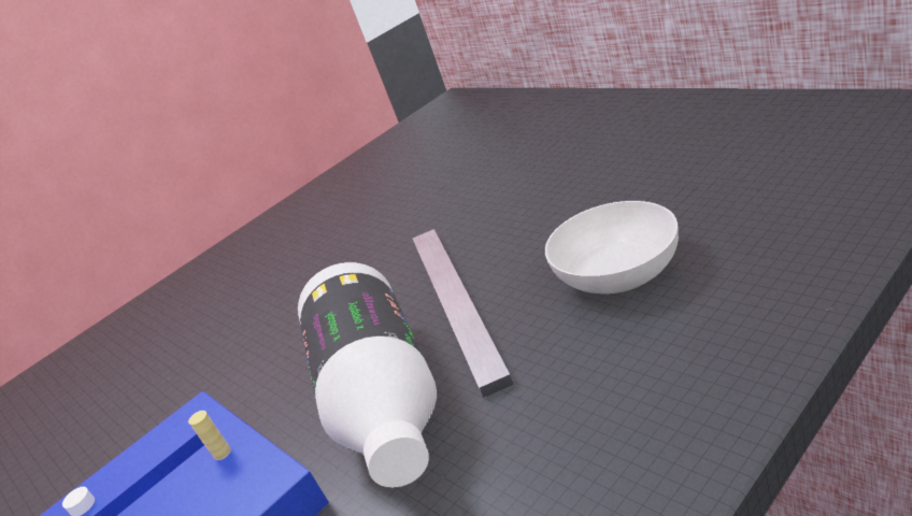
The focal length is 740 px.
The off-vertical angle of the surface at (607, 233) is 43°.
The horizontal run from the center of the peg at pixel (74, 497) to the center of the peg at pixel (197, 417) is 3 inches.
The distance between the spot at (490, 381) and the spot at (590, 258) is 5 inches.
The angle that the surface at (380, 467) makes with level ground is 90°.
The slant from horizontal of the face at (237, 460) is 0°.
